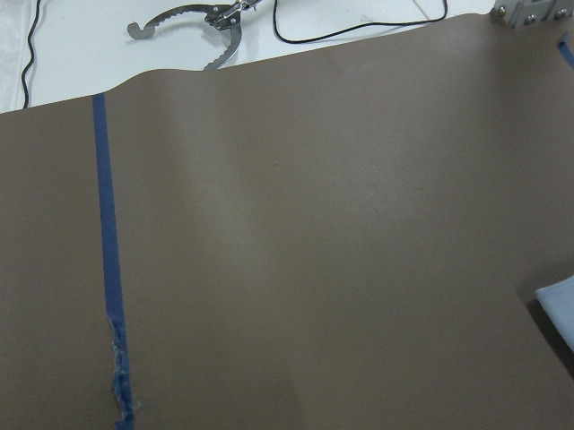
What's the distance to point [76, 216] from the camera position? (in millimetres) 287 mm.
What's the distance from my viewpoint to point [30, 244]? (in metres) 0.276 m.
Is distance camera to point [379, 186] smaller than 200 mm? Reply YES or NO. NO.
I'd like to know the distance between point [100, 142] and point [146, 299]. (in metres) 0.140 m.
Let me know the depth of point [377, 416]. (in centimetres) 21.9 cm.
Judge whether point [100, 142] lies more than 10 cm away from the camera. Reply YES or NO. YES.
